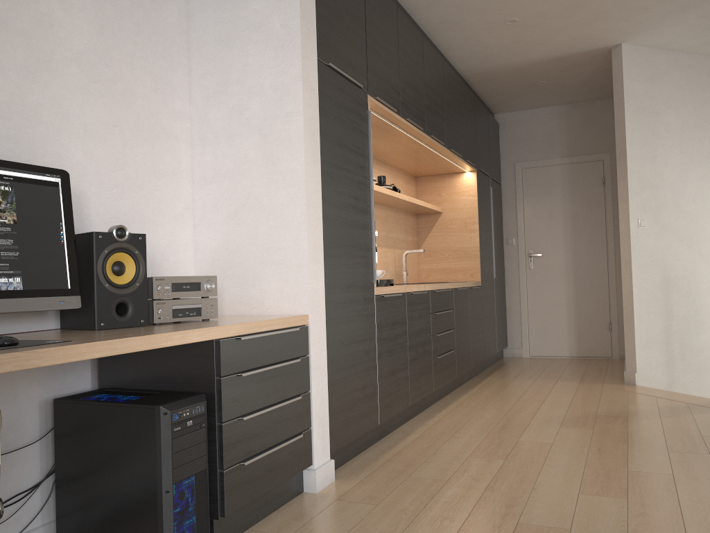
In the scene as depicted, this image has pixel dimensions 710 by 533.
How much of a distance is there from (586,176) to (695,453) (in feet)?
13.3

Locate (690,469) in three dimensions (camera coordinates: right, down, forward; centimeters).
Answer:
(149, 90, 273)

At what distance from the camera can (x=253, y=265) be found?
2734mm

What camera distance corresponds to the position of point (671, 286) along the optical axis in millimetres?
4972

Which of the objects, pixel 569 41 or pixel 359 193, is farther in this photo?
pixel 569 41

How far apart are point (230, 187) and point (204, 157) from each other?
0.21 meters

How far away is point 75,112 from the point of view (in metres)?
2.28

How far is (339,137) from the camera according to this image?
2.97 metres

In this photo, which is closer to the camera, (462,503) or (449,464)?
(462,503)

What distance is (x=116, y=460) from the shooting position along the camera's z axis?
192cm

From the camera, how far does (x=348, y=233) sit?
3024mm

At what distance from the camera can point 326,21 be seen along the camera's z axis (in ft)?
9.49

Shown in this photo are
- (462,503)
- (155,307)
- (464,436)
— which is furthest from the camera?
(464,436)

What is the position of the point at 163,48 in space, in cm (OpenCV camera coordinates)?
(-85, -97, 273)

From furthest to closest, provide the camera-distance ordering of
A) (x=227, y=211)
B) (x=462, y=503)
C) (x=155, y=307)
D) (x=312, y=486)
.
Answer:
(x=227, y=211)
(x=312, y=486)
(x=462, y=503)
(x=155, y=307)

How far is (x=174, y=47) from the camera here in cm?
280

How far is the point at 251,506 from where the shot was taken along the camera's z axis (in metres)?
2.25

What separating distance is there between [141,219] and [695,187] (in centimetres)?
452

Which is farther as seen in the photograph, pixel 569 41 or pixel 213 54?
pixel 569 41

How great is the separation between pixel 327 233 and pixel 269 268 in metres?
0.32

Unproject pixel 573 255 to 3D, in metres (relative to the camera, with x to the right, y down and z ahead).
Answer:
(2.32, -0.12, 6.52)

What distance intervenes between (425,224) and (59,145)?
4.09 m

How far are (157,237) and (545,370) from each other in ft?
13.7
